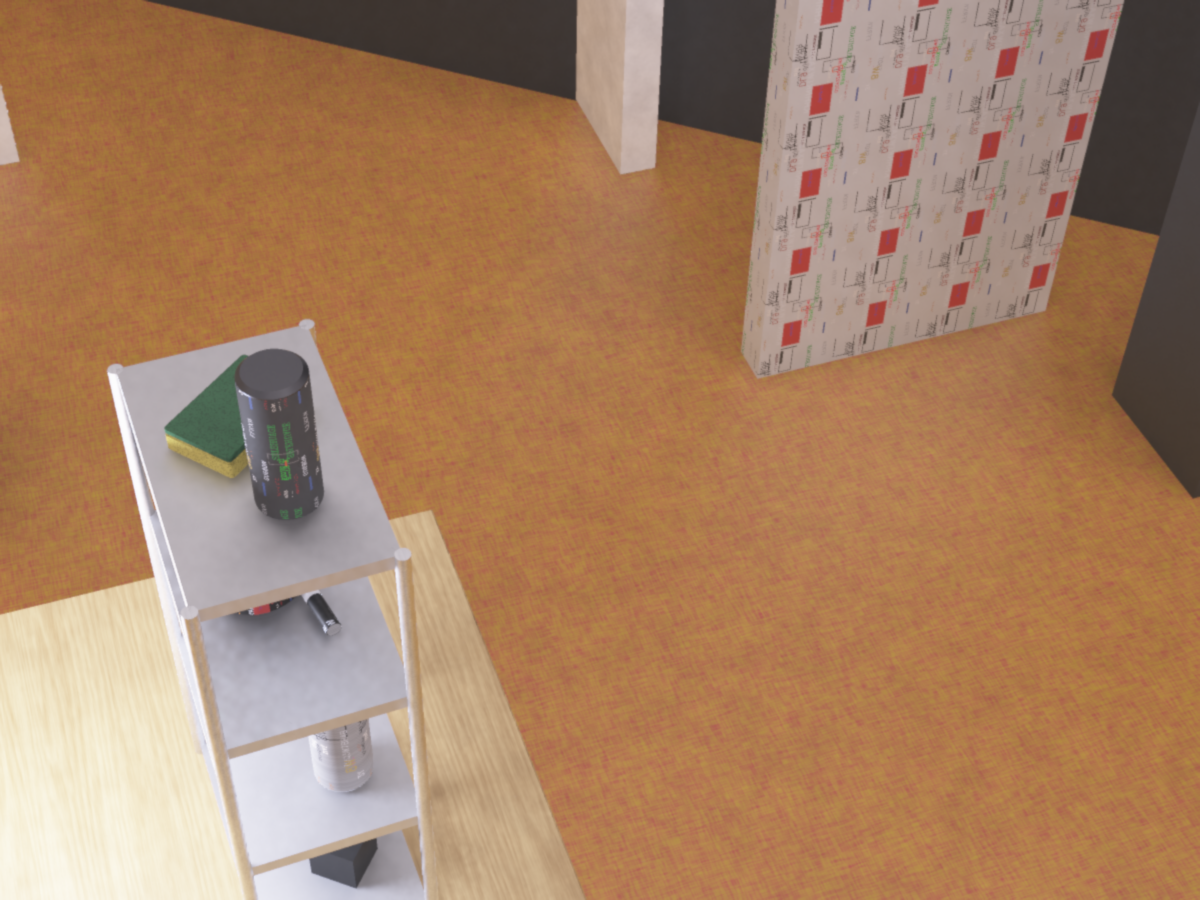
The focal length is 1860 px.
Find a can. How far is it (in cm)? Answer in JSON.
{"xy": [280, 433], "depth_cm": 133.8}
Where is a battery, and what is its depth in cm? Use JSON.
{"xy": [322, 612], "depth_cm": 154.9}
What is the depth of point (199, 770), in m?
1.881
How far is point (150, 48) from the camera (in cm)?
383.8
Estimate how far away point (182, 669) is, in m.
1.794
